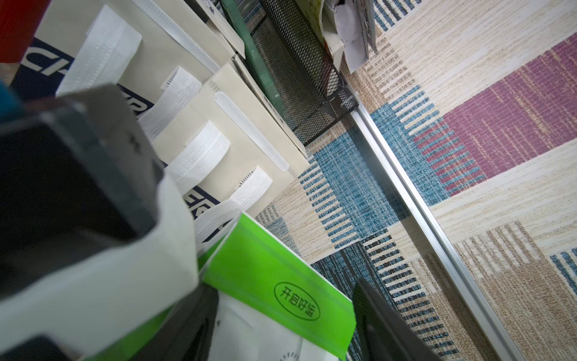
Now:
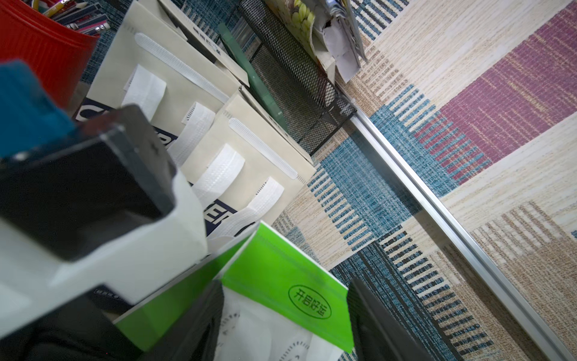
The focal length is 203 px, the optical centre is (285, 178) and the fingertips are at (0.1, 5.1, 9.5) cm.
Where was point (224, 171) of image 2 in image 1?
[205, 153]
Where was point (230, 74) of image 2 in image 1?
[223, 39]
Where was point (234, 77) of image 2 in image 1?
[228, 44]
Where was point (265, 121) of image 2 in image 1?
[259, 102]
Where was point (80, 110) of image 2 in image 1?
[26, 53]
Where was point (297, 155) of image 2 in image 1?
[291, 145]
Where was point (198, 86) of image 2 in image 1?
[182, 47]
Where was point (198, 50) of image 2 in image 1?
[187, 2]
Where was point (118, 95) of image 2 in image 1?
[77, 40]
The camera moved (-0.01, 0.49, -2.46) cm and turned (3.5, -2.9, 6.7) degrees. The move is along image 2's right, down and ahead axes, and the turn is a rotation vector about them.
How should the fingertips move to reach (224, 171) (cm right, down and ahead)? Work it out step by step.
Match in image 1: (205, 153)
Lens distortion: small, but non-square pixels can throw off triangulation
Depth by eye ≈ 18.6 cm
Right of the camera = (x - centre x) × depth / focal length = (224 - 285) × 18.6 / 203 = -5.6 cm
Down from the camera = (y - centre y) × depth / focal length = (171 - 178) × 18.6 / 203 = -0.6 cm
From the fingertips = (right, down, depth) - fingertips = (-5.6, -0.6, 18.6) - (0.1, 5.1, 9.5) = (-5.7, -5.7, 9.1) cm
Between the fingers? no
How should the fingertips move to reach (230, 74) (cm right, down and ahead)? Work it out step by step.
Match in image 1: (223, 39)
Lens distortion: small
With the camera's turn undone = (223, 39) rotated by (-3.5, 2.9, -6.7) degrees = (222, 65)
Shift in y = 65 - 74 = -9 px, too small to triangulate
Depth by eye ≈ 23.4 cm
Right of the camera ≈ -6.3 cm
Down from the camera ≈ -11.2 cm
From the fingertips = (right, down, depth) - fingertips = (-6.3, -11.2, 23.4) - (0.1, 5.1, 9.5) = (-6.4, -16.3, 13.9) cm
Between the fingers? no
